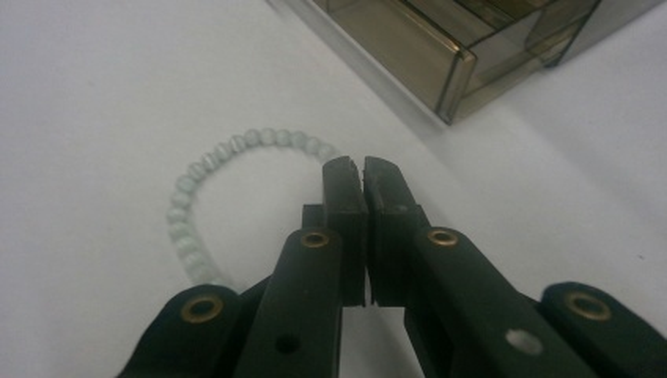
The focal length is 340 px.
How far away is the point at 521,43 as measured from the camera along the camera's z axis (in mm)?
119

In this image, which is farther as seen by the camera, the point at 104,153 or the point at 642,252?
the point at 104,153

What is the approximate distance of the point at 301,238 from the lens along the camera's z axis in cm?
7.3

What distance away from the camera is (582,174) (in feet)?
0.388

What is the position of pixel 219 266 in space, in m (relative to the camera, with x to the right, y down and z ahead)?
(-0.035, 0.024, 0.105)

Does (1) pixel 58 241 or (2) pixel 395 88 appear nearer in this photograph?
(1) pixel 58 241

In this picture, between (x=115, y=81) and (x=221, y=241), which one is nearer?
(x=221, y=241)

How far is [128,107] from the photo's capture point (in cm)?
13.6

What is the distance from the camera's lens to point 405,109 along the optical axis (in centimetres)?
13.3

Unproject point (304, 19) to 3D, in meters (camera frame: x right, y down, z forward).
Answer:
(-0.013, -0.079, 0.160)

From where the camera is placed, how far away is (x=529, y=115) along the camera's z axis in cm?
13.1

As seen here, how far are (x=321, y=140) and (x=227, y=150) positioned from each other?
0.034 meters

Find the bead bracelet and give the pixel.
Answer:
(206, 207)

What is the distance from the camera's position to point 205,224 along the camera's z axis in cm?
11.2

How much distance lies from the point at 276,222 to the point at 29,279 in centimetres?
7.7

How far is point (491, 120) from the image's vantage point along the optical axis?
130 mm

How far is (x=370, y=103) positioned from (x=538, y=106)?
0.066m

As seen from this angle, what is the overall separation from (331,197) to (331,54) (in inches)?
3.51
